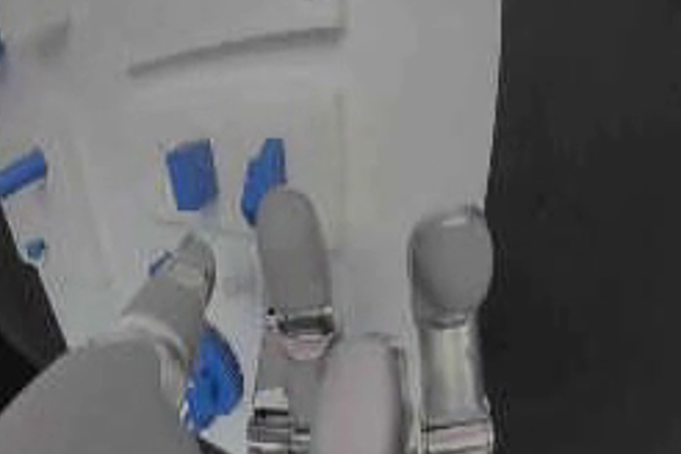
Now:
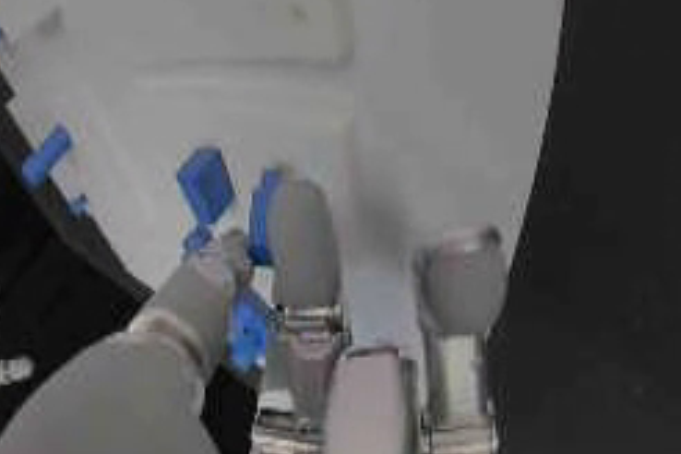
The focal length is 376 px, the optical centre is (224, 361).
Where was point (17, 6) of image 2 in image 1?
[25, 17]
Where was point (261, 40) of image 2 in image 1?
[269, 20]
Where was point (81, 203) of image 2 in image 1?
[34, 249]
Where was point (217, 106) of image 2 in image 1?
[211, 102]
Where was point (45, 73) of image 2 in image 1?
[32, 98]
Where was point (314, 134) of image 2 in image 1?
[305, 110]
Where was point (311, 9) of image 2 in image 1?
out of view
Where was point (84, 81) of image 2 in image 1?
[73, 100]
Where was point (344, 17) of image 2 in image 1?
[341, 4]
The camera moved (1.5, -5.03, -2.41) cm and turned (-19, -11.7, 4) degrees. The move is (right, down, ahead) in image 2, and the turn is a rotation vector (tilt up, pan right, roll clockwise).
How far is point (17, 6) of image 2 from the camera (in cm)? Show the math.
In image 1: (25, 17)
Lens distortion: too large to triangulate
Estimated depth ≈ 14.3 cm
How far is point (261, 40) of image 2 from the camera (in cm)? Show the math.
In image 1: (269, 20)
Lens distortion: too large to triangulate
Estimated depth ≈ 9.0 cm
